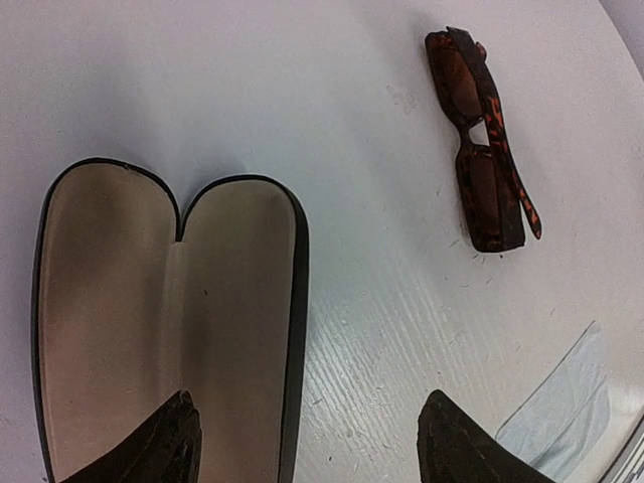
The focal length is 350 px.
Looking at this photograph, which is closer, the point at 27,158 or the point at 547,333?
the point at 27,158

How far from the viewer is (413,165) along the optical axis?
182 millimetres

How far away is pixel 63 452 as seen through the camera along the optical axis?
89mm

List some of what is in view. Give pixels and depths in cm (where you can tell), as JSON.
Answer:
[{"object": "light blue cloth", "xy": [569, 403], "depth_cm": 20.2}, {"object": "open black glasses case", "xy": [171, 322]}]

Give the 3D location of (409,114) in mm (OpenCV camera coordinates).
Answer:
(55, -70, 186)

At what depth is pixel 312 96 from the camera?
0.565 ft

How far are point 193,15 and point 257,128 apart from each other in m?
0.083

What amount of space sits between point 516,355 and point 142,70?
11.05 inches

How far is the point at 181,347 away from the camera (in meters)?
0.138

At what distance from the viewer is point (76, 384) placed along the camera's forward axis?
102 millimetres

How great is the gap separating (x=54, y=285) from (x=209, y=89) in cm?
11.8

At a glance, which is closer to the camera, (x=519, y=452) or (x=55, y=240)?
(x=55, y=240)

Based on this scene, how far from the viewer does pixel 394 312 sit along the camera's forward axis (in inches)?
6.76

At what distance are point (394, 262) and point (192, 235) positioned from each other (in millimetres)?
100

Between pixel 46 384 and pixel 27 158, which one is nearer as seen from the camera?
pixel 46 384

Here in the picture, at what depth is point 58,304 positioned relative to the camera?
0.097 meters

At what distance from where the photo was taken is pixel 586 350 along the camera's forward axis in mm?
211

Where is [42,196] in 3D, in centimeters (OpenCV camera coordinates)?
(-13.5, -2.0, 13.4)
